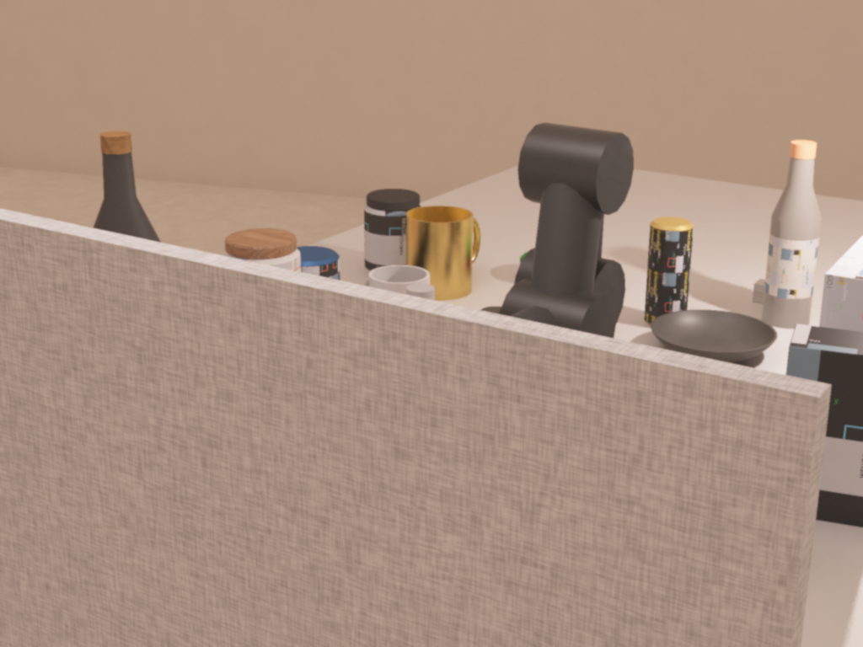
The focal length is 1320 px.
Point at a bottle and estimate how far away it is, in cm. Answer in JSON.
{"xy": [793, 244], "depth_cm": 162.9}
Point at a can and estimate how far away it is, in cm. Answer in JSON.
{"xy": [667, 266], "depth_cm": 162.8}
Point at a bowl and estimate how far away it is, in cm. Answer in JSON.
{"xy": [714, 334], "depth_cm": 162.6}
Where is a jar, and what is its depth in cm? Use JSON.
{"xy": [387, 226], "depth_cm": 182.8}
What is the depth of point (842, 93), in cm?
439.0
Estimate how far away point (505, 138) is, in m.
4.790
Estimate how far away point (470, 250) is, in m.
1.767
